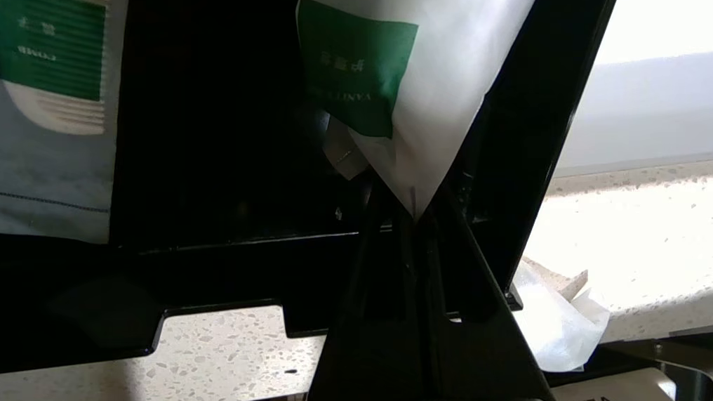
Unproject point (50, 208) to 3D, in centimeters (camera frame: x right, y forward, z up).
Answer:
(-10.2, 15.5, -0.3)

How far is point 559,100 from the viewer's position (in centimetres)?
11.9

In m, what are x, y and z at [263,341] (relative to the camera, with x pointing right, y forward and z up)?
(-0.046, 0.230, -0.071)

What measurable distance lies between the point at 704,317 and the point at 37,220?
369 millimetres

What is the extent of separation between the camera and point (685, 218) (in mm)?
227

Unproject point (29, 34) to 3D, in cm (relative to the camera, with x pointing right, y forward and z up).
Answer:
(-8.1, 11.5, 4.1)

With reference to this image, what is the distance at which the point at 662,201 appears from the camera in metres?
0.22

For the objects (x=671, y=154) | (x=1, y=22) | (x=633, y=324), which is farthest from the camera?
(x=633, y=324)

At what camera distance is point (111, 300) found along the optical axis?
0.16 m

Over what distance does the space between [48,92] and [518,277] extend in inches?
7.55

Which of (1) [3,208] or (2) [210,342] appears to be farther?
(2) [210,342]

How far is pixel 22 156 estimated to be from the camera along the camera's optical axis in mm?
139

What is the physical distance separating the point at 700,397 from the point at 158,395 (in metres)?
0.46

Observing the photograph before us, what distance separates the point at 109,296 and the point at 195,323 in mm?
57

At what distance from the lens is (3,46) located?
0.12 meters

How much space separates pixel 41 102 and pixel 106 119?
16 mm

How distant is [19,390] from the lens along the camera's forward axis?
224 millimetres

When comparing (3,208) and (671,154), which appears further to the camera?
(671,154)

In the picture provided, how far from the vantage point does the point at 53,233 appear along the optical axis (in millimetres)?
163

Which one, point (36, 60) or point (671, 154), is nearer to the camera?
point (36, 60)

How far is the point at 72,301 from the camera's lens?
0.16m

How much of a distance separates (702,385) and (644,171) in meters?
0.32

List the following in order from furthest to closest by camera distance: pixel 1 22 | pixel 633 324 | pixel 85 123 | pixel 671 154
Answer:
pixel 633 324 > pixel 671 154 > pixel 85 123 > pixel 1 22
